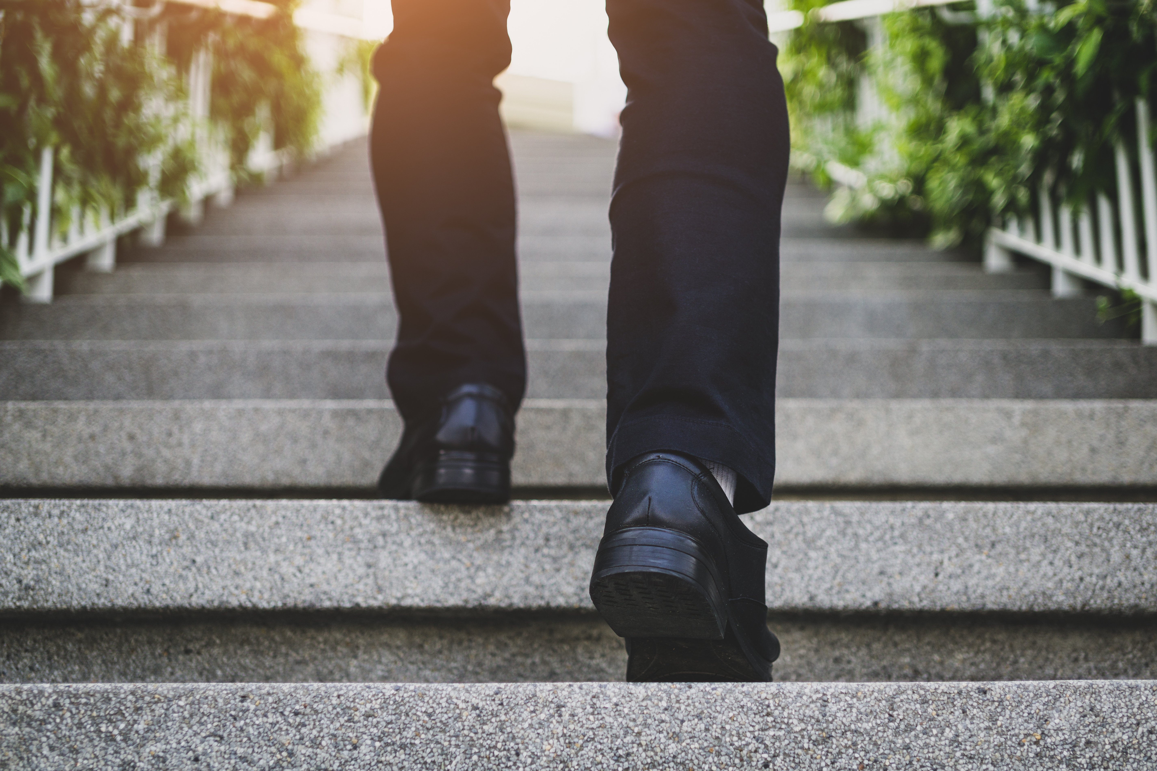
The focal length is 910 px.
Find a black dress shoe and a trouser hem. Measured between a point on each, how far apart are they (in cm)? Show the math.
Black dress shoe: pixel (683, 577), depth ≈ 56.1 cm
Trouser hem: pixel (698, 447), depth ≈ 59.1 cm
Difference across the image ≈ 7.9 cm
Depth difference = 59.1 − 56.1 = 3.0 cm
Total distance = √(difference across the image² + depth difference²) = √(7.9² + 3.0²) = 8.5 cm
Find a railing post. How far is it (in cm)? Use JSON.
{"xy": [42, 234], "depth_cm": 149.8}
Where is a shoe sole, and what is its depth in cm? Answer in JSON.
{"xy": [669, 610], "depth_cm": 58.2}
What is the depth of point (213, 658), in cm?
78.5
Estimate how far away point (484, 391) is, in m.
0.80
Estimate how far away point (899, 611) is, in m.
0.79
